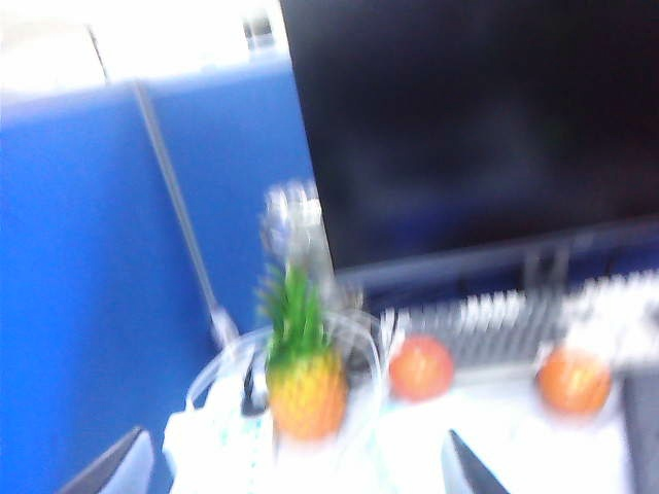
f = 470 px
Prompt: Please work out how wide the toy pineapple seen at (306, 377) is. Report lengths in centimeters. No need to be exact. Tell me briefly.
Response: The toy pineapple seen at (306, 377) has a width of 8 centimetres.

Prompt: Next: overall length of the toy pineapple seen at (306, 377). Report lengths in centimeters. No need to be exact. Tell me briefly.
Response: End to end, the toy pineapple seen at (306, 377) spans about 21 centimetres.

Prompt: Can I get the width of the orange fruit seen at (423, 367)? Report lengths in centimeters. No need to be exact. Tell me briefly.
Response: Width-wise, the orange fruit seen at (423, 367) comes in at 8 centimetres.

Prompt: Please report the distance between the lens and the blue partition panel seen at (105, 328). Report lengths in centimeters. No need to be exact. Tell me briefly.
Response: The blue partition panel seen at (105, 328) appears at a camera distance of 50 centimetres.

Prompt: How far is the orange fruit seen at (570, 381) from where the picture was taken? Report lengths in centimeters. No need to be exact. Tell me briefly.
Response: The camera sees the orange fruit seen at (570, 381) at a depth of 53 centimetres.

